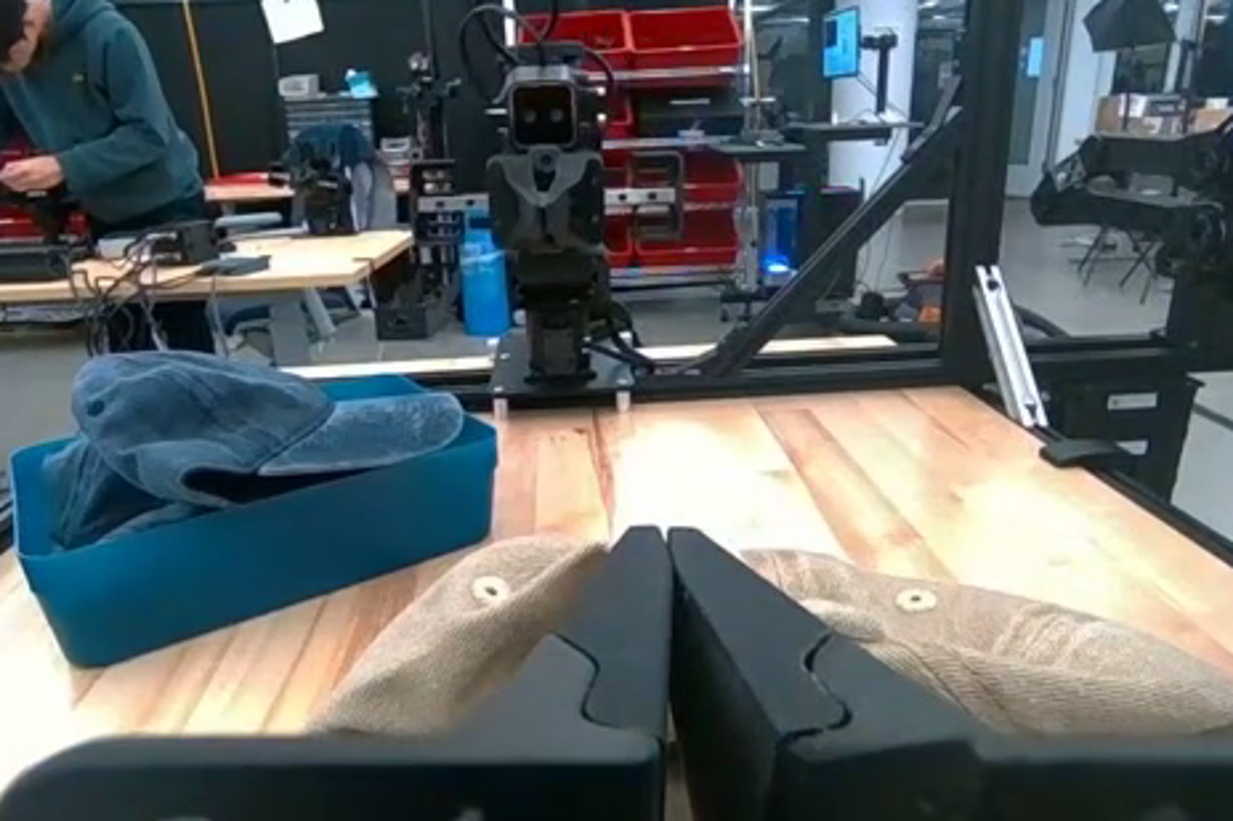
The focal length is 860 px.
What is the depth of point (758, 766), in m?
0.066
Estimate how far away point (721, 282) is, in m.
4.659
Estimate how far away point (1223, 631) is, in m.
0.416
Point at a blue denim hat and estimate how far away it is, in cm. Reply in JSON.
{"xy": [205, 426], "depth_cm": 44.4}
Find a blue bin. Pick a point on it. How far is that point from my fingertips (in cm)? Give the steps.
Where the fingertips would meet: pixel (668, 573), depth: about 11.0 cm
Blue bin: pixel (136, 591), depth: about 41.8 cm
Ahead = object depth - fingertip depth = 41.8 - 11.0 = 30.8 cm
Right of the fingertips: about -23.1 cm
Down from the fingertips: about 6.3 cm
Straight-line distance = sqrt(ahead^2 + right^2 + down^2) = sqrt(30.8^2 + (-23.1)^2 + 6.3^2) = 39.0 cm
